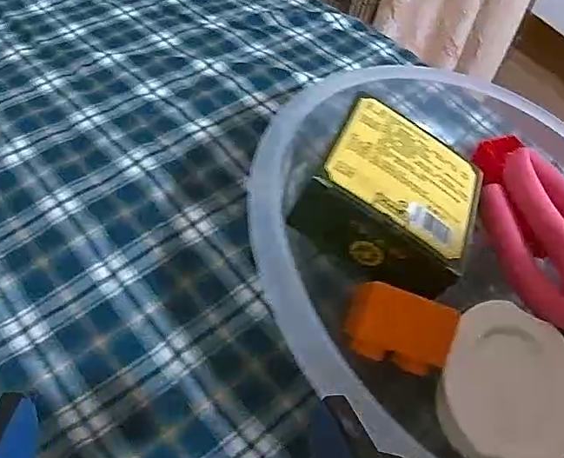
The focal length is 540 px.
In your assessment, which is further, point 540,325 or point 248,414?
point 540,325

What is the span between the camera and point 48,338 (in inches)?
6.52

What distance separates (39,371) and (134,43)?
200 mm

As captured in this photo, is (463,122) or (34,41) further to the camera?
(463,122)

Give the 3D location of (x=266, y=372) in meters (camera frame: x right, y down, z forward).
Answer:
(-0.004, 0.049, 0.178)

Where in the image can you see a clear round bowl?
(268, 230)

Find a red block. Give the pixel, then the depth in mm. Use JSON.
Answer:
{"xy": [494, 153], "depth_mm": 252}

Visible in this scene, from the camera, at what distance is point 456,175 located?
0.22 meters

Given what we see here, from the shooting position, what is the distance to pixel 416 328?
0.545 ft

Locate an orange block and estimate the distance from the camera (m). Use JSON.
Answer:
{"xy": [400, 325], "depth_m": 0.166}

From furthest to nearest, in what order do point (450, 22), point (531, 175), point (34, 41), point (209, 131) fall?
point (450, 22), point (34, 41), point (209, 131), point (531, 175)

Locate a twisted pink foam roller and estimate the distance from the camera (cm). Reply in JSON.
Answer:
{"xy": [550, 246], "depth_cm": 20.3}

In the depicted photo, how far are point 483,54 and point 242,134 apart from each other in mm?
1289

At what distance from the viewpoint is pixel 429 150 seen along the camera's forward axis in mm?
218

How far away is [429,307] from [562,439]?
73mm

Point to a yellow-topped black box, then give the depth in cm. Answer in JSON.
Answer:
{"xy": [395, 195], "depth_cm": 19.3}

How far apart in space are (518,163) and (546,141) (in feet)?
0.27

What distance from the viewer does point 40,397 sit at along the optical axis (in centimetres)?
15.3

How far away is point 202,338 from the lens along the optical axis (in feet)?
0.59

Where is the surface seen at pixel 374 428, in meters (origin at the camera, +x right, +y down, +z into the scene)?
(0.027, 0.053, 0.137)

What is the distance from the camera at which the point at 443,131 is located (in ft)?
0.95

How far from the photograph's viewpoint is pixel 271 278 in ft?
0.54

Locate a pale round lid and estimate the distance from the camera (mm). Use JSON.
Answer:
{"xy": [513, 385], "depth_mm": 173}
